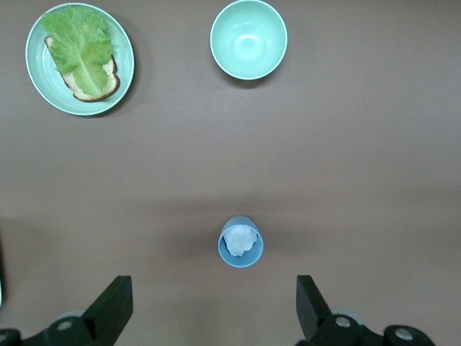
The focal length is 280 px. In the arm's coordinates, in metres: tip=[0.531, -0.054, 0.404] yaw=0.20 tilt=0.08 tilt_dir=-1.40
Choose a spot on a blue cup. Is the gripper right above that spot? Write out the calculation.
Blue cup: at (250, 256)
Spot straight below the gripper: (228, 172)
Gap right in the image: about 0.040 m
Gap up in the image: about -0.149 m
Image right, in the arm's axes = (cos(yaw), sin(yaw)) = (cos(0.20), sin(0.20)) = (0.980, 0.199)
Image up, in the arm's axes = (-sin(yaw), cos(yaw)) = (-0.199, 0.980)
Move = gap right * image right + gap up * image up = 0.040 * (0.980, 0.199) + (-0.149) * (-0.199, 0.980) = (0.069, -0.138) m
Goal = tip + move = (0.531, -0.054) + (0.069, -0.138) = (0.600, -0.192) m
Distance to move = sqrt(0.069^2 + (-0.138)^2) = 0.154 m
Lined up (within 0.02 m)? 0.154 >= 0.02, so no
